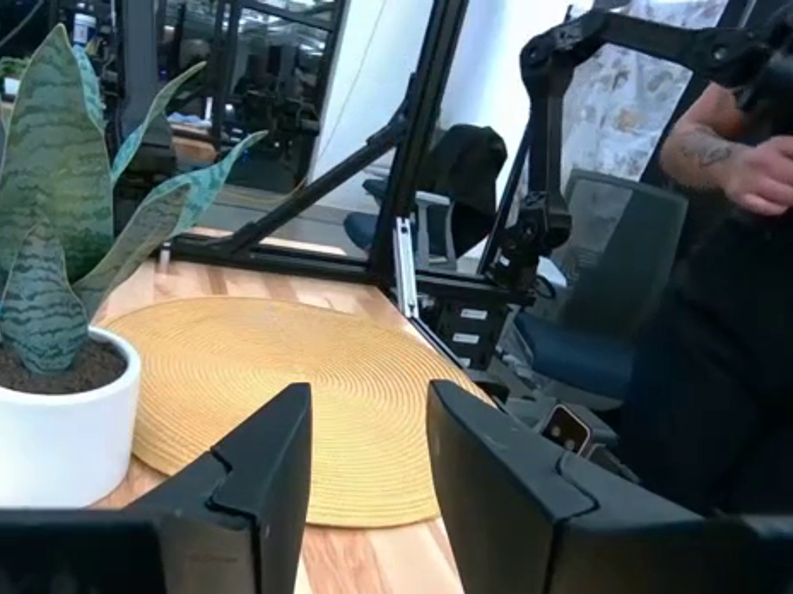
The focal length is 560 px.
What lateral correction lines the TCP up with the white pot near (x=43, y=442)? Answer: left by 155 millimeters
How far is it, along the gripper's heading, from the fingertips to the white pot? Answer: ~146 millimeters
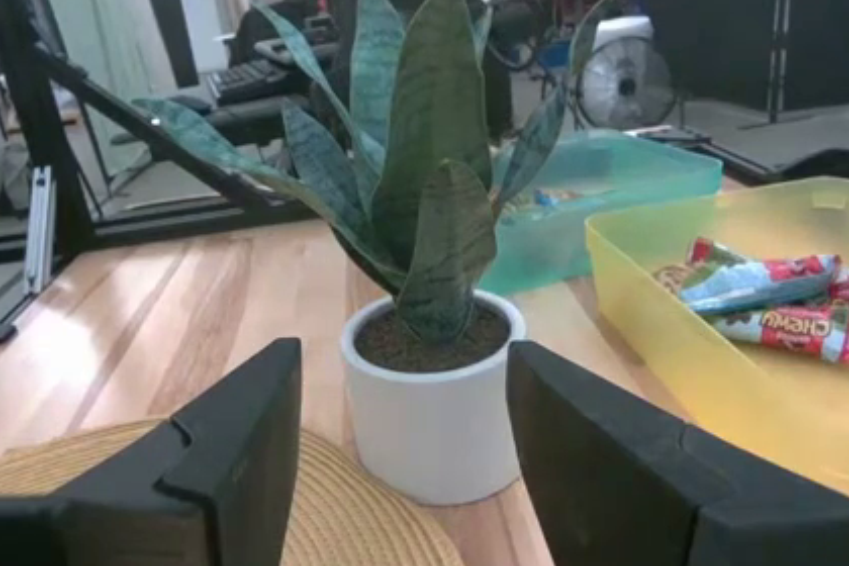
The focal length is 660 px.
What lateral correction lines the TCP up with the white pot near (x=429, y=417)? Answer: right by 28 millimeters
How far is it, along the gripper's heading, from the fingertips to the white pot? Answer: ~158 millimeters
